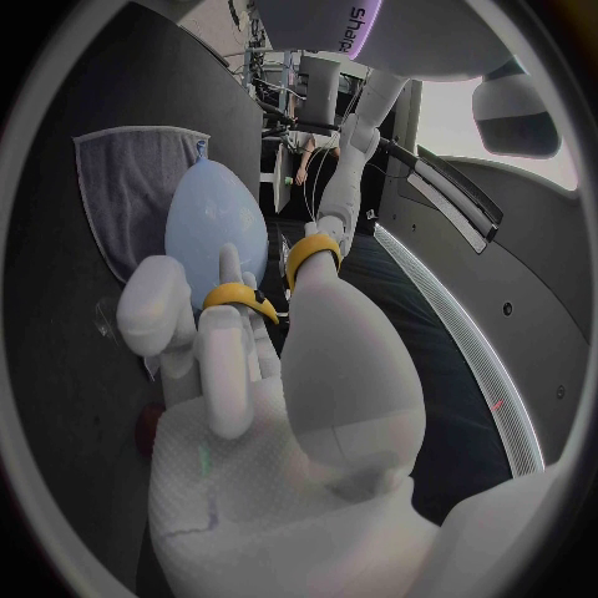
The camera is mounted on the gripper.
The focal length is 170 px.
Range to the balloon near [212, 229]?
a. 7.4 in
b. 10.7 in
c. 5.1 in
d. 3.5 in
a
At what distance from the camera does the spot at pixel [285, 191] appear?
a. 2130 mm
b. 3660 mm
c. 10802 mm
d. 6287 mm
a
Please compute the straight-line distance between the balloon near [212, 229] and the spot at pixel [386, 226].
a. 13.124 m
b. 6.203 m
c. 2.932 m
c
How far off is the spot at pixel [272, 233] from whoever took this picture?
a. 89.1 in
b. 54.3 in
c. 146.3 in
a
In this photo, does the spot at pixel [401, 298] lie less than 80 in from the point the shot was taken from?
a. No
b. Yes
b
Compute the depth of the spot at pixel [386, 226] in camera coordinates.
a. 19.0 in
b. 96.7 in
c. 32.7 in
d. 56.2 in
b
